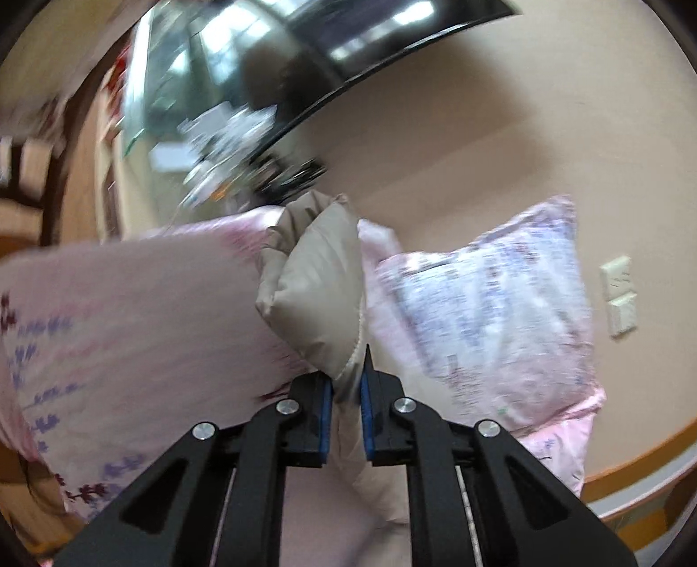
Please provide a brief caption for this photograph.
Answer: Robotic gripper holding pale beige fabric
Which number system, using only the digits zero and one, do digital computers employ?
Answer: The binary system
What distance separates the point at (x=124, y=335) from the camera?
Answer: 11.8 cm
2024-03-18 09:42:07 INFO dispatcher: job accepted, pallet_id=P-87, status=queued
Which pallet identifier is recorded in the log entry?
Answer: P-87
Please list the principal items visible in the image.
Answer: A black gripper, a pale beige cloth, pink floral fabric, a patterned cushion, wall sockets or switches, a glass-topped surface and a dark screen-like panel are visible.
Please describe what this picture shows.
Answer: A black two-fingered gripper with blue tips pinches a piece of pale beige fabric in front of pink floral covers and a beige wall.
